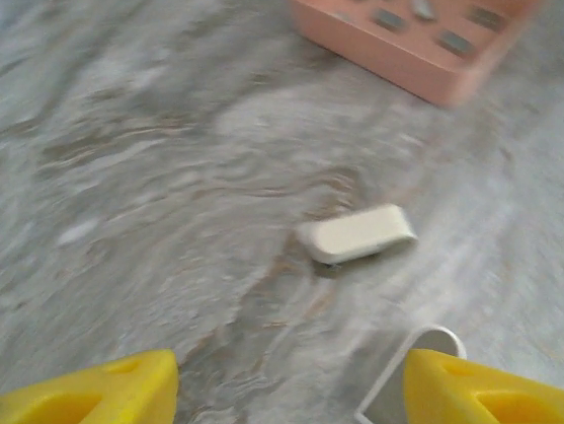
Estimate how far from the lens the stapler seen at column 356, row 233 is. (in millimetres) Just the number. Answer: 233
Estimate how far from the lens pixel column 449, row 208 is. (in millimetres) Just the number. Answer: 271
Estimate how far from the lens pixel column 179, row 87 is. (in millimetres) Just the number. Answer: 358
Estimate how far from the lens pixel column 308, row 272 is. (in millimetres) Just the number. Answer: 265
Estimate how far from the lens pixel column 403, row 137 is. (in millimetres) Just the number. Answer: 302
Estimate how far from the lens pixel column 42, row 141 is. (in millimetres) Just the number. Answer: 354
